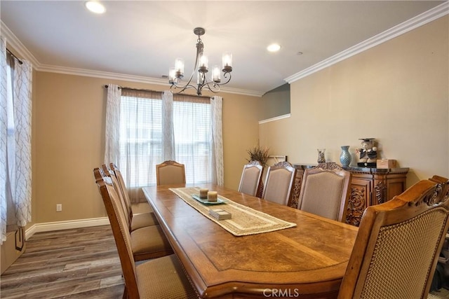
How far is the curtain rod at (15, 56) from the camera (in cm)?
263.7
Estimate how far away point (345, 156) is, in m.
2.95
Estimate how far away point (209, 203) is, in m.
1.94
